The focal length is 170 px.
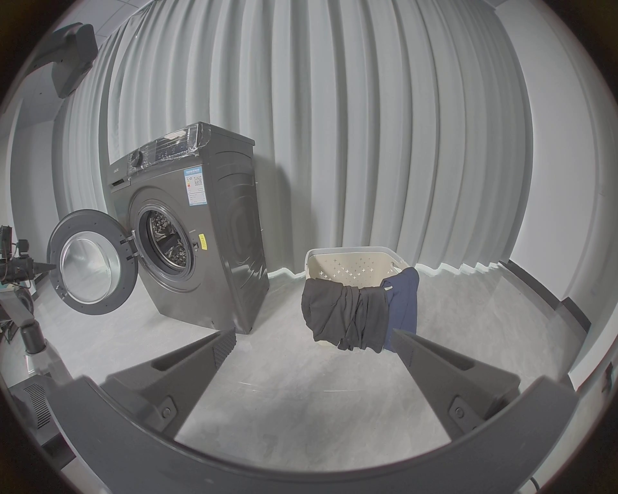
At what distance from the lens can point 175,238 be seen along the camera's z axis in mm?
815

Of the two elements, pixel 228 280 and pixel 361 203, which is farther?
pixel 361 203

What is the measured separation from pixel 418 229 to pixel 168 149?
129.2 cm

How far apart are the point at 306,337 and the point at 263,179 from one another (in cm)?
85.6

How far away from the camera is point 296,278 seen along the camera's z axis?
1126 mm

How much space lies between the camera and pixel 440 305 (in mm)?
798

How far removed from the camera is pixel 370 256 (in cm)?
73.6

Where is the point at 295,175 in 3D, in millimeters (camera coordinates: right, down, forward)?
(-75, -386, 872)

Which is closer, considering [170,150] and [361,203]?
[170,150]

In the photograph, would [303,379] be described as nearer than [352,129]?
Yes

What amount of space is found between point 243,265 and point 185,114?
101.5 centimetres

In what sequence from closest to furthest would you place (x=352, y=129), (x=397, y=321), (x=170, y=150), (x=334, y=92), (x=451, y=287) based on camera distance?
1. (x=170, y=150)
2. (x=397, y=321)
3. (x=334, y=92)
4. (x=352, y=129)
5. (x=451, y=287)

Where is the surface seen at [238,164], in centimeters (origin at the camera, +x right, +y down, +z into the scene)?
(-27.6, -31.8, 58.8)

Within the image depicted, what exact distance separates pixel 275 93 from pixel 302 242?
908 mm

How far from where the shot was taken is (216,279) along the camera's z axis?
21.73 inches

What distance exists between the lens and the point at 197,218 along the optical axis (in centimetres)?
45.5

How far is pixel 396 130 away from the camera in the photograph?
747 mm

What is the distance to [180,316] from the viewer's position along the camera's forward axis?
2.284 ft

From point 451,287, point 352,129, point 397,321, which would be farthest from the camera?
point 451,287

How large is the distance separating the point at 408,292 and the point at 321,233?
66.3 centimetres

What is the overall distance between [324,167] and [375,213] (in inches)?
16.74

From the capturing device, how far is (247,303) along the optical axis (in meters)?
0.70

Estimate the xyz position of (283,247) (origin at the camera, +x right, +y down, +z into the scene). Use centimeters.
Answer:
(-17.5, 0.9, 110.9)
